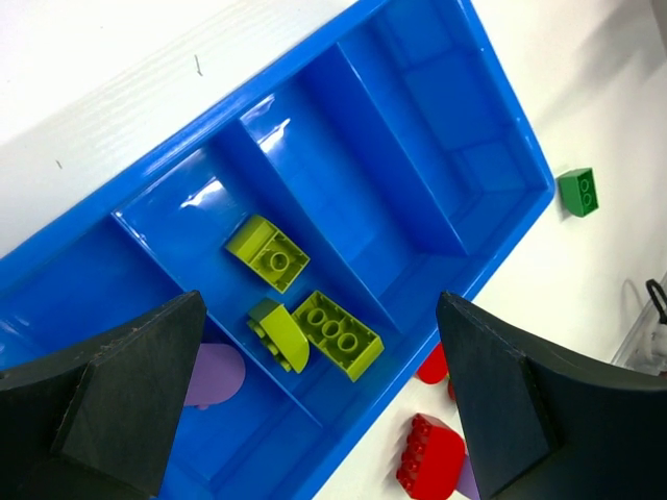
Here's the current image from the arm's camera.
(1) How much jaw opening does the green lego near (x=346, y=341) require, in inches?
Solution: 1.3
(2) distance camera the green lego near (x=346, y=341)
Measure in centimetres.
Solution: 27.7
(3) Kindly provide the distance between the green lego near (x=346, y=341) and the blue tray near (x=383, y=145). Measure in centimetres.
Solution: 13.9
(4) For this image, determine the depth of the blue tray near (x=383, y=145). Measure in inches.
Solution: 11.3
